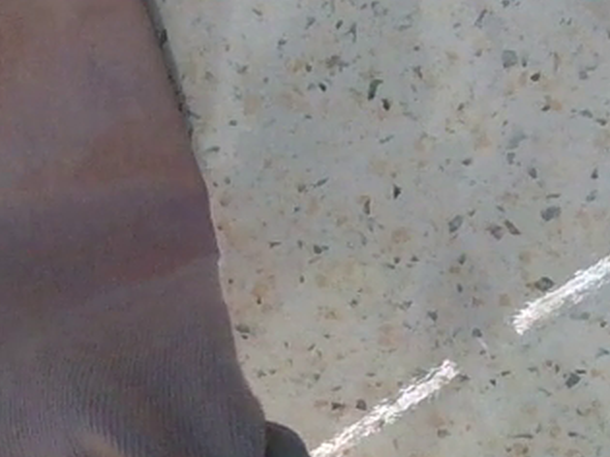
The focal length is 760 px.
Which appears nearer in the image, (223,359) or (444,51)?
(223,359)

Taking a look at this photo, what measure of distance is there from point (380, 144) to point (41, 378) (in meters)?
0.086

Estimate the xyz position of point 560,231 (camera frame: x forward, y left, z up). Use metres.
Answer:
(0.167, -0.054, -0.001)

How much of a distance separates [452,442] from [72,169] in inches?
4.25

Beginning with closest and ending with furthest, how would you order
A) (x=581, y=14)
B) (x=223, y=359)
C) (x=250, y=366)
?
(x=223, y=359) → (x=581, y=14) → (x=250, y=366)

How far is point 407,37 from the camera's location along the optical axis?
16.0 cm

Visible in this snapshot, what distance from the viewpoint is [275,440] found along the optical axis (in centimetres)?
11.0

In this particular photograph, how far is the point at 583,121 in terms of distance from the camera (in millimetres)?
161

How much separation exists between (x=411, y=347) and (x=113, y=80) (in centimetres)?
8.9

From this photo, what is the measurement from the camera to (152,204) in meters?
0.166

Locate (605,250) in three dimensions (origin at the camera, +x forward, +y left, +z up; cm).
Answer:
(16.7, -6.4, -0.5)

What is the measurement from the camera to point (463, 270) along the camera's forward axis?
6.67 inches

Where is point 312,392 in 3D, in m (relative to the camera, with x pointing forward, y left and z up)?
(0.178, -0.002, -0.039)

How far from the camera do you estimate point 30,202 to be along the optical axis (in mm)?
166

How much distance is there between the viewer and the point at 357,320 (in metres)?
0.174

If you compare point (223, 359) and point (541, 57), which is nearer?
point (223, 359)

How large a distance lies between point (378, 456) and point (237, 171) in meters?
0.076

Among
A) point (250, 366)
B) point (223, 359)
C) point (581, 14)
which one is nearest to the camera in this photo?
point (223, 359)

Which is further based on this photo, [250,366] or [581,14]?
[250,366]

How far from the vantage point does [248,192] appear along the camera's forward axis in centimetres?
16.9

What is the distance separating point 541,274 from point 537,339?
15mm

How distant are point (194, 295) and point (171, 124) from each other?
37 millimetres

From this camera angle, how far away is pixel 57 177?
0.542 feet
